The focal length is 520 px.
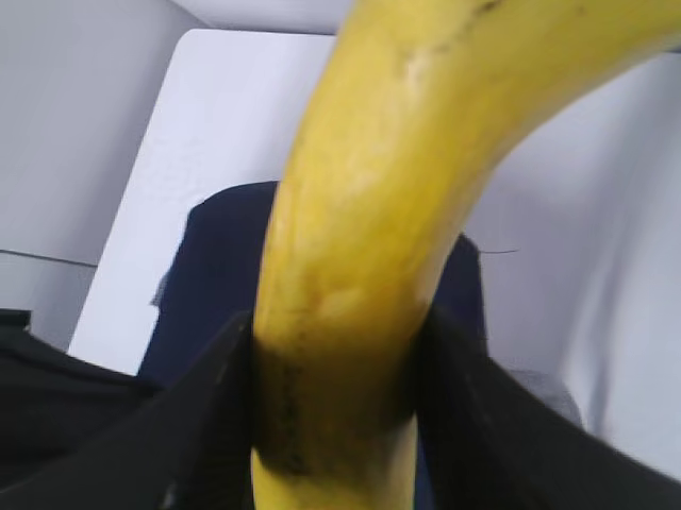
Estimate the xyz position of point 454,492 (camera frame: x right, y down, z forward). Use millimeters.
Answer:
(19, 43, 87)

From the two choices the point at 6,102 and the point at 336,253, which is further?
the point at 6,102

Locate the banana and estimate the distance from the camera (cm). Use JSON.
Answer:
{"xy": [362, 213], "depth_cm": 8.3}

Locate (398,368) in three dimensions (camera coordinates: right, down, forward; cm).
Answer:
(1.0, 2.5, 9.7)

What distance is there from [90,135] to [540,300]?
64.3cm

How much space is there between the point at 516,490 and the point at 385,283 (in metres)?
0.037

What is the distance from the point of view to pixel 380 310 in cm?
8.9

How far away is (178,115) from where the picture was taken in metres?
0.639

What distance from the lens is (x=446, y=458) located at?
93 millimetres

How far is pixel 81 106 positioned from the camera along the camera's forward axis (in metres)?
0.714

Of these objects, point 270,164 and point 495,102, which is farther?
point 270,164

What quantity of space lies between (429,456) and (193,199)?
20.67 inches

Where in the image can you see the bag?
(223, 256)

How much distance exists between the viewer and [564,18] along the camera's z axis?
0.234 ft

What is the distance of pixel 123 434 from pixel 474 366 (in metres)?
0.056

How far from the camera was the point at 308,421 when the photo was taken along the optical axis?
9.9 cm

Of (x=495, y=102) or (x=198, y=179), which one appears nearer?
(x=495, y=102)

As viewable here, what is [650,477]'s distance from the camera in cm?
6.0

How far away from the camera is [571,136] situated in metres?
0.375
